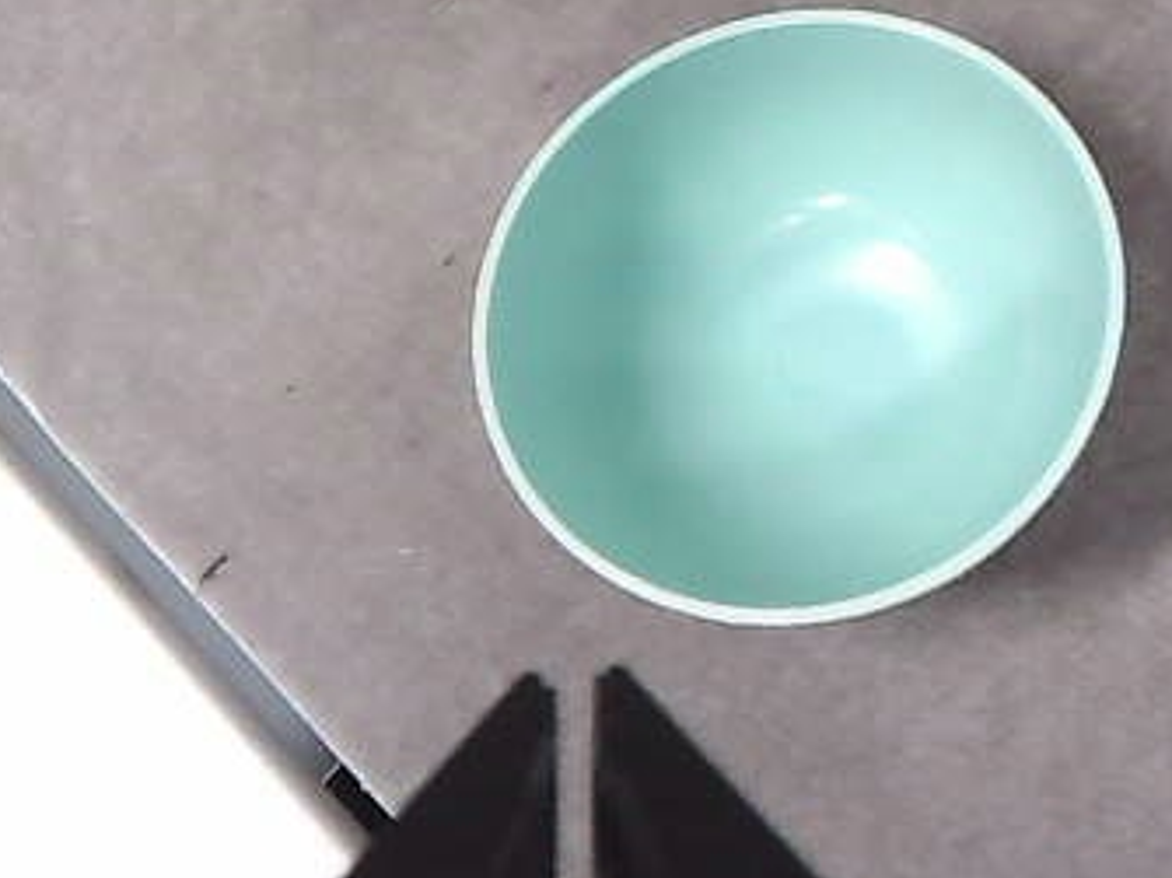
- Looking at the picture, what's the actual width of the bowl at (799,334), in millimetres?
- 125 mm
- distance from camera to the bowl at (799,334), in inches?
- 13.6 in
